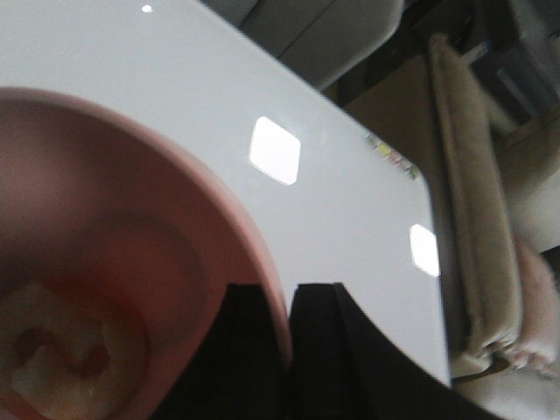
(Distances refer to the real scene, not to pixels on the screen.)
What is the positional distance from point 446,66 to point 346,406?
153.9cm

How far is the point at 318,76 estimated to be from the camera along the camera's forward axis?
1.059 metres

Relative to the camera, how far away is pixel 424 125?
1.370 m

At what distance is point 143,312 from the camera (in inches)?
6.77

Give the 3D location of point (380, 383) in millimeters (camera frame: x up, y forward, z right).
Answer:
(-31, 73, 17)

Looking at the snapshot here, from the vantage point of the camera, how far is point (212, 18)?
56.8 cm

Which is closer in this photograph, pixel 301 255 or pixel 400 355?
pixel 400 355

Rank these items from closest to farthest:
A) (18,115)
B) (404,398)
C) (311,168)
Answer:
(404,398) → (18,115) → (311,168)

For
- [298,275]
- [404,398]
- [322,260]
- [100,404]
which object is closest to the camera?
[404,398]

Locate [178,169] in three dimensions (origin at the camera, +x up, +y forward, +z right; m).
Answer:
(0.010, 0.141, -0.033)

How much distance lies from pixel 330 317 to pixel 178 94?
0.424 meters

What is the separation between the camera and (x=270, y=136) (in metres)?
0.554

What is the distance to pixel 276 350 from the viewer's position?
0.087 metres

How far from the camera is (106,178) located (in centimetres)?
15.0

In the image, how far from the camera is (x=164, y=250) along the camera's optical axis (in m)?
0.165

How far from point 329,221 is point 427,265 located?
0.223 m

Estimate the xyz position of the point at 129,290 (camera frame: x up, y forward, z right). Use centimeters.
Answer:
(-3.6, 17.2, -5.9)

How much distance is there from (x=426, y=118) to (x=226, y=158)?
1.058 meters

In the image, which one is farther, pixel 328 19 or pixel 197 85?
pixel 328 19

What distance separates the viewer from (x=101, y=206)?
0.523 ft

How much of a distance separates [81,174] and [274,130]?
1.400ft

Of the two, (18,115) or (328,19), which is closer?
(18,115)

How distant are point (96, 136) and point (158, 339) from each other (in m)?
0.082
